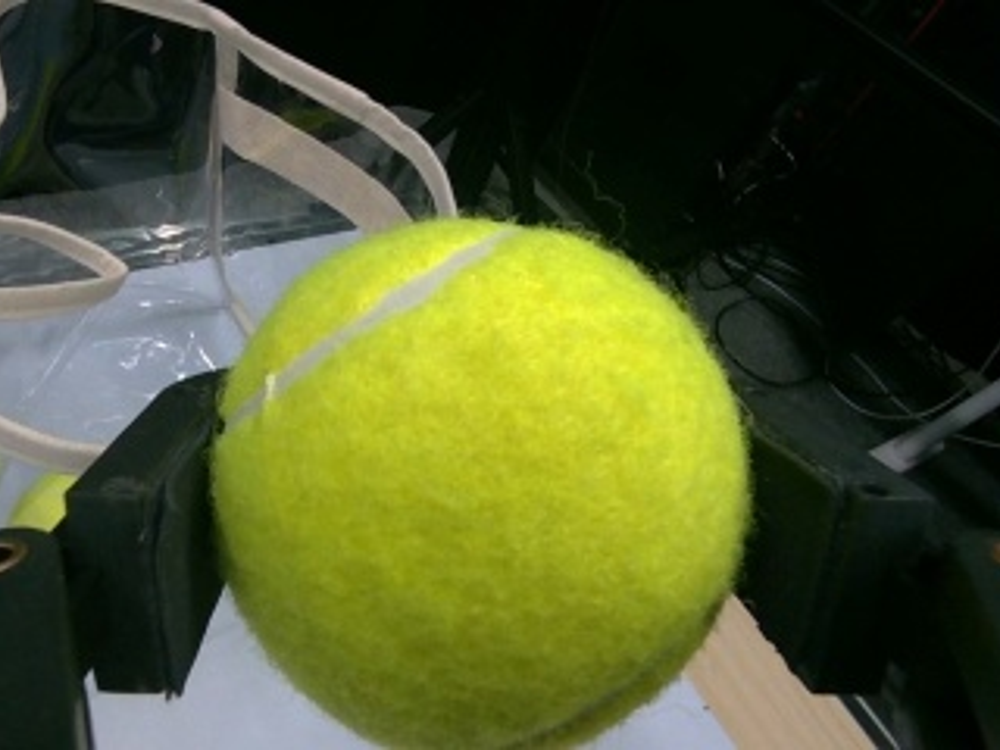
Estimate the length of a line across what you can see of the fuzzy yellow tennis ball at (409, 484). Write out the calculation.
Physical size ≈ 6.1 cm
Edges: (214, 484), (748, 484)
Size in pixels = 748 - 214 = 534 px
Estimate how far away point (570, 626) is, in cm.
6.6
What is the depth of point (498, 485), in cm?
6.6
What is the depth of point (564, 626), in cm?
6.6
